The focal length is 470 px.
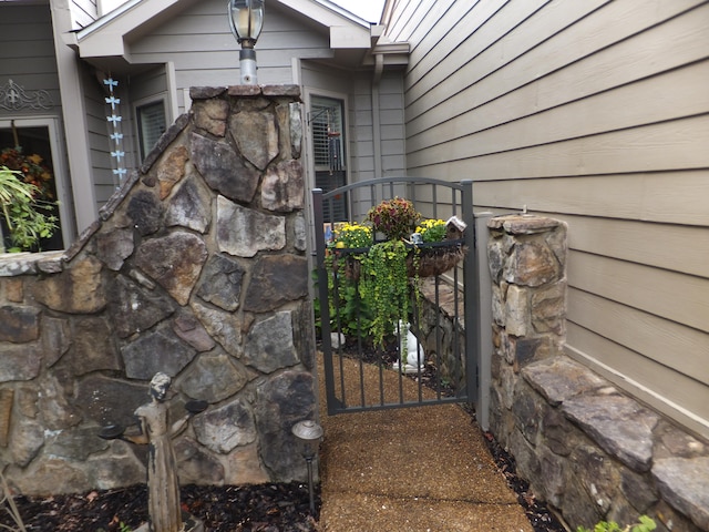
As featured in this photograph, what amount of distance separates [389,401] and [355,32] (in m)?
3.33

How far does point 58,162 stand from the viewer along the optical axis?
4523 mm

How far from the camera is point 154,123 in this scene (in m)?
4.93

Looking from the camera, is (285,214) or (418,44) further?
(418,44)

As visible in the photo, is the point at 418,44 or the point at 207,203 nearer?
the point at 207,203

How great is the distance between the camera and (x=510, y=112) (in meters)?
2.90

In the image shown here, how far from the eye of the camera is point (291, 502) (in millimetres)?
2213

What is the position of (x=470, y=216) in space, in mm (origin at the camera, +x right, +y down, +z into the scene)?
(638, -272, 2605)

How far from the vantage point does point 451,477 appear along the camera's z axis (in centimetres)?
242

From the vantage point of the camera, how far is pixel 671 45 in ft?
5.35

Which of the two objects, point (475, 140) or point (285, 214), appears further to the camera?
point (475, 140)

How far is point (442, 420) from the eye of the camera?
118 inches

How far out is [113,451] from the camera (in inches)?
88.6

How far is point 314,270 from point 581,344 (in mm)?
2809

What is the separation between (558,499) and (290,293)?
4.93 feet

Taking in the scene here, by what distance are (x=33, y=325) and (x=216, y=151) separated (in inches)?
44.7

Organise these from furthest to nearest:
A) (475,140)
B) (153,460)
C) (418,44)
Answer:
(418,44) > (475,140) > (153,460)

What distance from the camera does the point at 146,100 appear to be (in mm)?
4742

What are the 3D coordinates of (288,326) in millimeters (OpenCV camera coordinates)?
(-309, 283, 2217)

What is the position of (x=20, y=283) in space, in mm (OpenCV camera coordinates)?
(-1481, 76, 2098)

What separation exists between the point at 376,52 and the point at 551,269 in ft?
11.5

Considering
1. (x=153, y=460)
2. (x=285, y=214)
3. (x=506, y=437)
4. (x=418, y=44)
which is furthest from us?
(x=418, y=44)

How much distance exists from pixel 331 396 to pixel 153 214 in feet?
4.45
